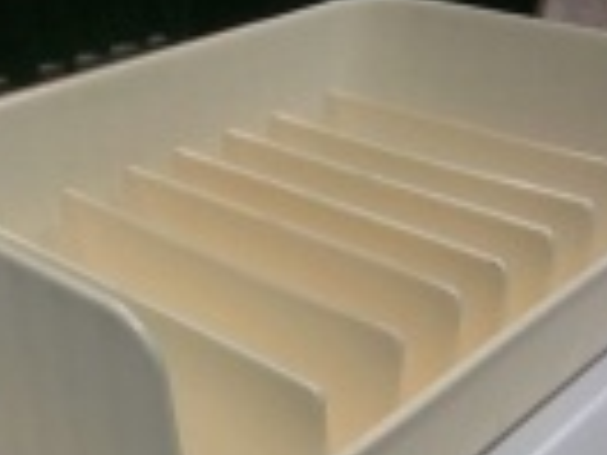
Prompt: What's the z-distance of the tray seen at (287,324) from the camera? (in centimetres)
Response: Close to 25.4 cm.

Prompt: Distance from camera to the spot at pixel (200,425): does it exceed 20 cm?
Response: yep

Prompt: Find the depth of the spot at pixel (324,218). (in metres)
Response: 0.294 m, roughly.

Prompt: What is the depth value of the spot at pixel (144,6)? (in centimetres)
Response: Estimated at 228.7 cm.

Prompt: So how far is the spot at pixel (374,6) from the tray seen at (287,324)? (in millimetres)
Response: It's about 183 mm.

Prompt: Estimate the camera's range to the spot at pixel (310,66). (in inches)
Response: Its depth is about 15.2 in.

